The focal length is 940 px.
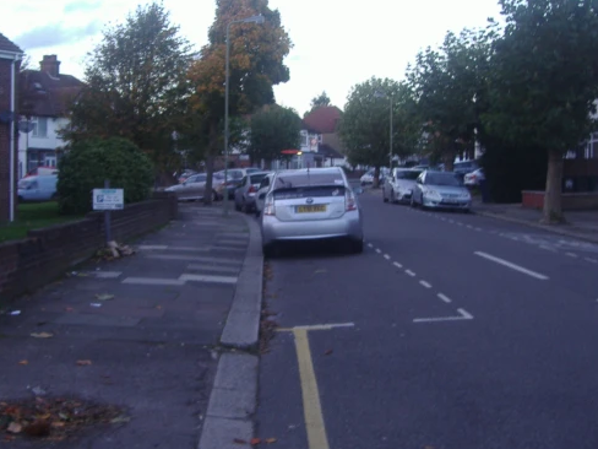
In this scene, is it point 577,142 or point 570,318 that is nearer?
point 570,318

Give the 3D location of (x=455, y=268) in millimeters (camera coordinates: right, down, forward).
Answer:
(2607, 727, 15741)

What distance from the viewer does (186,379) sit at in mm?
7827

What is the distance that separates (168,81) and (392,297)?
77.3 ft

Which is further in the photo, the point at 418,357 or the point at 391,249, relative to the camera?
the point at 391,249

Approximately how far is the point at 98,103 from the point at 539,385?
28322 mm

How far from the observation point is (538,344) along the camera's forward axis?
9.20 metres

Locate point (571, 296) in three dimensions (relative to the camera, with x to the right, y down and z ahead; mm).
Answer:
(3579, 942, 12422)

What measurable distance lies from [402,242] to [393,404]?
1397cm

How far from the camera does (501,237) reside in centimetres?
2282

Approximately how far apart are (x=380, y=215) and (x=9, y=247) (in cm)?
2163

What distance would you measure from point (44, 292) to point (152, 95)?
23.4 metres

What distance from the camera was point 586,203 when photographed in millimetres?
35256

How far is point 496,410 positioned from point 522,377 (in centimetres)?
107

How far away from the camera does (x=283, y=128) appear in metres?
80.0

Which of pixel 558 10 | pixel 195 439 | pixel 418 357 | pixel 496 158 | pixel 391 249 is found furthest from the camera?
pixel 496 158

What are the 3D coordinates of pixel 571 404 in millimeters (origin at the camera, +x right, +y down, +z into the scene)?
(2008, 1323, 6968)

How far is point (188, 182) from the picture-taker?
46.4 m

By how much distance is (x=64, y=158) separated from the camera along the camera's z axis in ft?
98.0

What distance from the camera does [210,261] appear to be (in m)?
16.8

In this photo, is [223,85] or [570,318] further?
[223,85]

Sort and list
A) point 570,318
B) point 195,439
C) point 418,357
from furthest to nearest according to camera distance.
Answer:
1. point 570,318
2. point 418,357
3. point 195,439

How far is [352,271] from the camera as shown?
1551 centimetres
